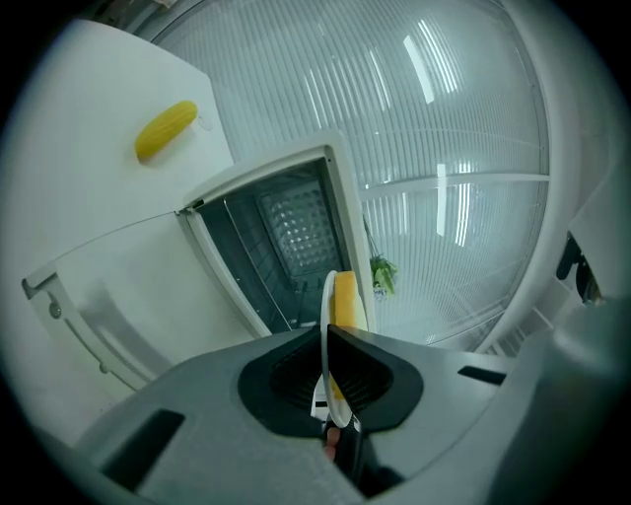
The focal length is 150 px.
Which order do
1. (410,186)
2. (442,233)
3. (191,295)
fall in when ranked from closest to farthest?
(191,295) → (410,186) → (442,233)

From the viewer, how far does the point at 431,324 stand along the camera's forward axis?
2.363 feet

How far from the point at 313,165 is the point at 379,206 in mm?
311

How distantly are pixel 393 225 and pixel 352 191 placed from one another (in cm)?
34.2

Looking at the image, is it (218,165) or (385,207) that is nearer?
(218,165)

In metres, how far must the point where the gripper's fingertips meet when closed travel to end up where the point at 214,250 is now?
0.208

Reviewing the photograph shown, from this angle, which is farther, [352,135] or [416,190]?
[416,190]

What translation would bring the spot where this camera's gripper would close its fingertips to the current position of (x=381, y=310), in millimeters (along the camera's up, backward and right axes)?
(-216, -527, 283)

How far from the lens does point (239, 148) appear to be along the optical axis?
1.117ft

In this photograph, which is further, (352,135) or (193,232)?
(352,135)

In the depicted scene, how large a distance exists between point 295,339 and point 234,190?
0.192 metres

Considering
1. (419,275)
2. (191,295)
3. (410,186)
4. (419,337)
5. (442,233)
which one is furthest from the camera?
(419,337)

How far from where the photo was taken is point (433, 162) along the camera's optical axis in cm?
33.4

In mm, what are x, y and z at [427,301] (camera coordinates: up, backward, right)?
(-239, -612, 531)

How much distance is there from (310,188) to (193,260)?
0.308 m

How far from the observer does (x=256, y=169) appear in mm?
154

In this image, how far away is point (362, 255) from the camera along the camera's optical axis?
7.78 inches

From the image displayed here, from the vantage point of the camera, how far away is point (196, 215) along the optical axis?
18.3 centimetres

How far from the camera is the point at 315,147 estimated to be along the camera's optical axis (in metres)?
0.144

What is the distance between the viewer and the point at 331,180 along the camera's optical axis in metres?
0.161

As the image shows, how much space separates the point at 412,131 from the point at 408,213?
0.242 metres

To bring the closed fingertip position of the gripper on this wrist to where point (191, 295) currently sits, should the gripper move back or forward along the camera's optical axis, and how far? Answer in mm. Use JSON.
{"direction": "forward", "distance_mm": 62}

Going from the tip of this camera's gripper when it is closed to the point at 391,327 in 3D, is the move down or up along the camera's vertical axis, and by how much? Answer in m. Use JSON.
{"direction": "down", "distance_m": 0.360}

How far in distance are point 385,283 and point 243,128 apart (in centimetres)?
54.1

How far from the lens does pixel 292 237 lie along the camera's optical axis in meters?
0.438

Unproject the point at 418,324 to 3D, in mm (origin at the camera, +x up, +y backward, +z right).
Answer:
(-408, -706, 569)

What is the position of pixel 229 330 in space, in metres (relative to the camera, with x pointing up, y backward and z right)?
(-0.134, -0.215, -0.152)
